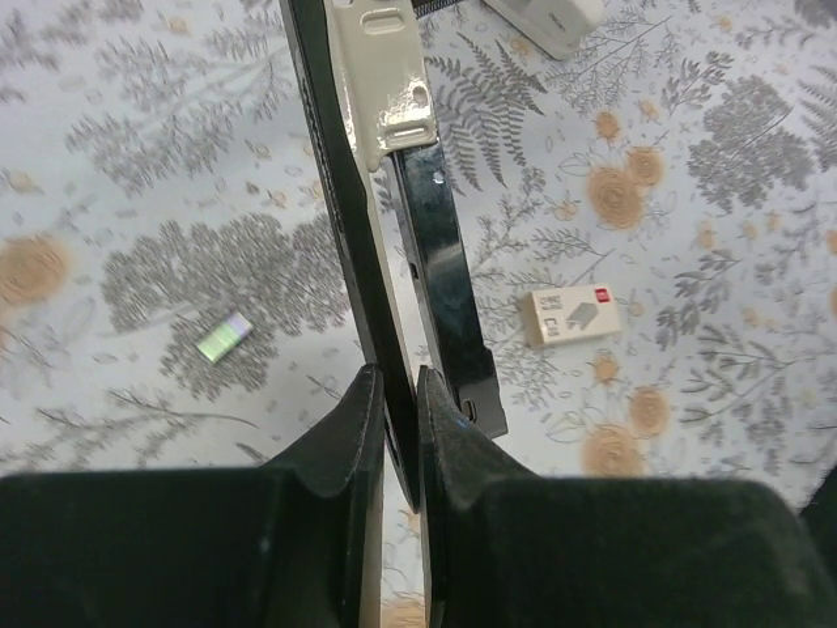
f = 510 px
1. Along the viewing direction, how far away is the small white box at <559, 314> (inches)?
11.3
2. How broad is the small white box at <559, 314> (inches)?
1.2
